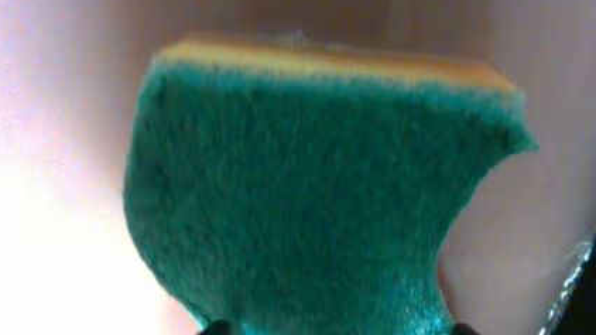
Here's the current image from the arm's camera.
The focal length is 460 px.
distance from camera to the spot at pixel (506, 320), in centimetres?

12.1 centimetres from the camera.

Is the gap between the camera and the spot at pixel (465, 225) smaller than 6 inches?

yes

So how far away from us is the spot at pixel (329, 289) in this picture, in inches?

I'd say 3.6 inches.

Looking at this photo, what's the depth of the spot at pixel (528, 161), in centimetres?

Depth: 10.4 centimetres.

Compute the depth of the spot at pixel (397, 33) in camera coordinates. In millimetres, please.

It's roughly 95 millimetres from the lens.

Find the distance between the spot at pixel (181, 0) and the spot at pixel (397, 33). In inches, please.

The distance is about 1.7 inches.

